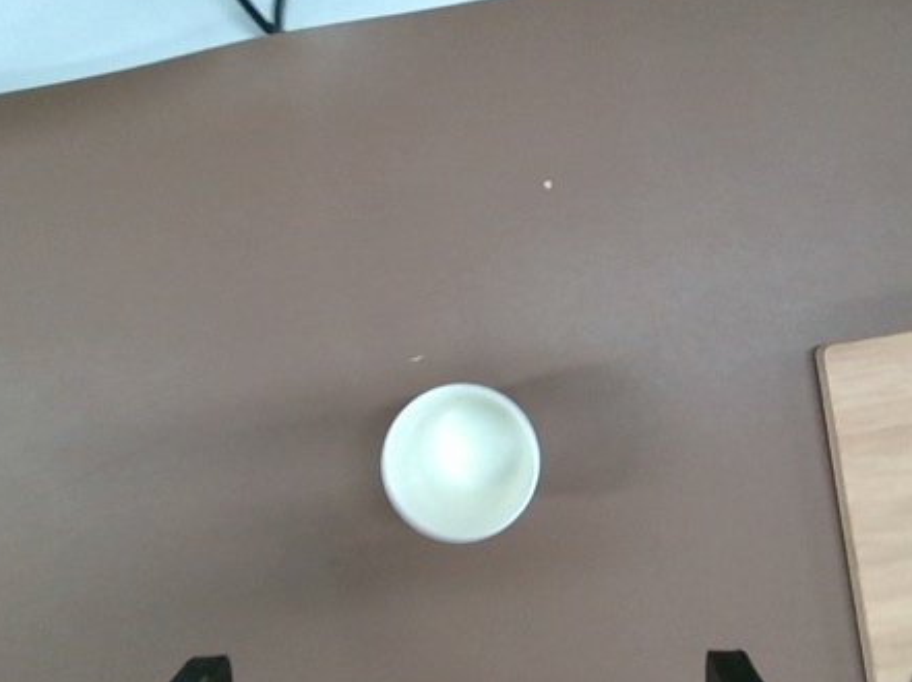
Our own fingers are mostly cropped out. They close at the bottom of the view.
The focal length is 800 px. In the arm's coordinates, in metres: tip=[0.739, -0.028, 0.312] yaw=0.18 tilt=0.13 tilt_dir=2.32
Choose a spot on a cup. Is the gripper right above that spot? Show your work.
Cup: pixel (460, 463)
Where the gripper would land: (530, 492)
Gap right in the picture ≈ -0.037 m
Gap up in the picture ≈ 0.013 m
Picture right, in the arm's axes = (cos(yaw), sin(yaw)) = (cos(0.18), sin(0.18)) = (0.984, 0.179)
Picture up, in the arm's axes = (-sin(yaw), cos(yaw)) = (-0.179, 0.984)
Move = gap right × picture right + gap up × picture up = -0.037 × (0.984, 0.179) + 0.013 × (-0.179, 0.984) = (-0.039, 0.006) m
New position = tip + move = (0.739, -0.028) + (-0.039, 0.006) = (0.700, -0.022) m
Length of the move = √((-0.039)² + 0.006²) = 0.039 m
Lined up (within 0.02 m)? 0.039 ≥ 0.02, so no
